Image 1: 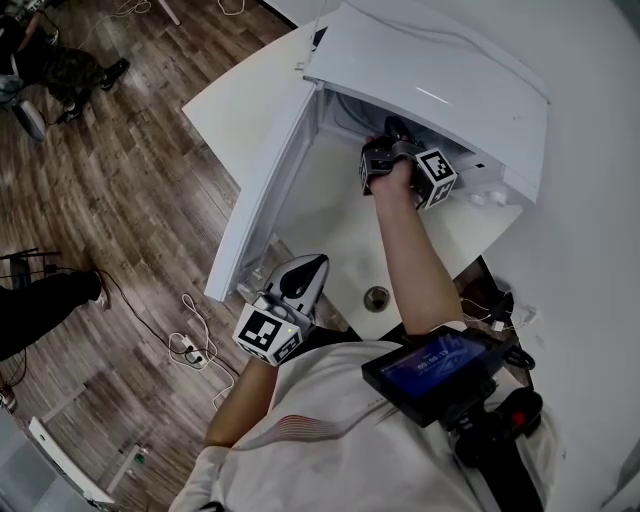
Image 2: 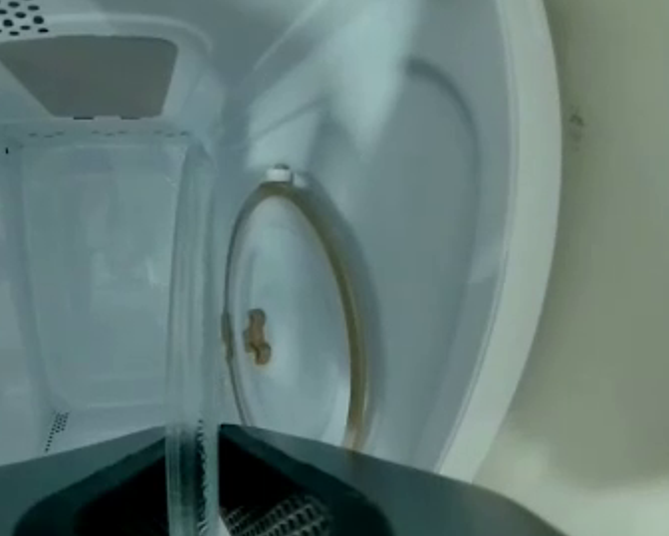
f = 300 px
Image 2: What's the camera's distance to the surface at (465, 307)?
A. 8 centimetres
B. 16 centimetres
A
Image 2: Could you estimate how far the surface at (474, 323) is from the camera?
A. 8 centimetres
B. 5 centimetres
A
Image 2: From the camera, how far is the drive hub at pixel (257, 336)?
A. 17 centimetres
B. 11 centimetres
A
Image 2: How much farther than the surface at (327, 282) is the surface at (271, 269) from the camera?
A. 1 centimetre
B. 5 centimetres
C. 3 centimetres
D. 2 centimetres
C
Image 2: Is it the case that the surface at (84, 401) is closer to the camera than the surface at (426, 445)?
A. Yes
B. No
B
